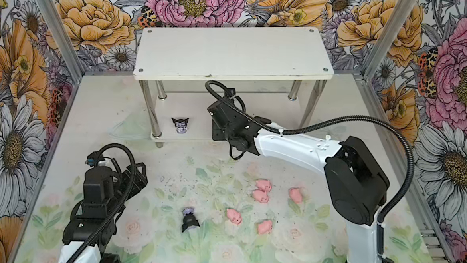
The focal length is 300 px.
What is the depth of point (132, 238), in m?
0.826
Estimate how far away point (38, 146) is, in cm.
98.2
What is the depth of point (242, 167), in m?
0.974
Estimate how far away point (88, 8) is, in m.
1.033
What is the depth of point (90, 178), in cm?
63.3
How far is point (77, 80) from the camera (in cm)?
124.1
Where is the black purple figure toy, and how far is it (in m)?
(189, 220), 0.838 m
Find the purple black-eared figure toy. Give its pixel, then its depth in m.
(181, 125), 0.927 m
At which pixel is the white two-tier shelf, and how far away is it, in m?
(161, 56), 0.796 m
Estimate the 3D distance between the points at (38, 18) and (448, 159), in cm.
131.7
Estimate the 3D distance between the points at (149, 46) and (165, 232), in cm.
50.9
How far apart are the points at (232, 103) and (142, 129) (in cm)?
44.3
